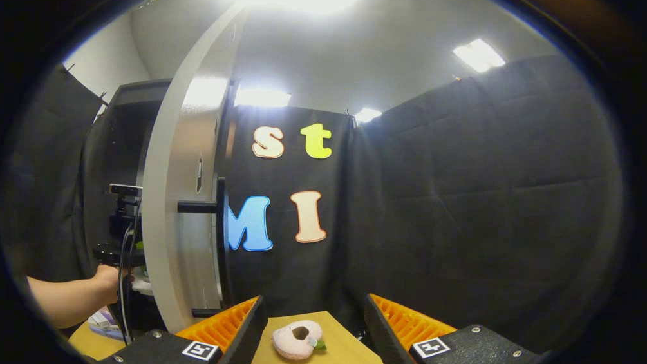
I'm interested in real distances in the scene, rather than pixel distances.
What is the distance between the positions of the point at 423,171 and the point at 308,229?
24.12 inches

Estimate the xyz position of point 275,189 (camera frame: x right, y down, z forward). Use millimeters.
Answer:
(-229, 40, 975)

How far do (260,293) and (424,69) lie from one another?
2.598 m

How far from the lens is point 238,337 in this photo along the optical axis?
0.233 feet

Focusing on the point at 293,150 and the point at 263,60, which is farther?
the point at 263,60

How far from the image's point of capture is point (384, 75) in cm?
188.4

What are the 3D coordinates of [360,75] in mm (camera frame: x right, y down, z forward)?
(387, -1274, 1861)

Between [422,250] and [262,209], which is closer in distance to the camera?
[422,250]

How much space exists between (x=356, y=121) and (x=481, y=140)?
853 mm

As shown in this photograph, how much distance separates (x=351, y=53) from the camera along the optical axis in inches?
64.81

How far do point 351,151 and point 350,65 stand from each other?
125.8 cm

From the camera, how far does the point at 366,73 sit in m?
1.852

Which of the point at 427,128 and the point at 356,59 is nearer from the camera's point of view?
the point at 427,128

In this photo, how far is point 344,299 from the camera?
928 mm

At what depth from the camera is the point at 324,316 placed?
0.726 metres

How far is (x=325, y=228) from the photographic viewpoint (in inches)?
39.68

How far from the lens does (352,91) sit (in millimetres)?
1966

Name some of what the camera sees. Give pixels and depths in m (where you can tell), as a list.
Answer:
- opened cabinet door [181,189]
- pink coaster [297,341]: 0.437 m
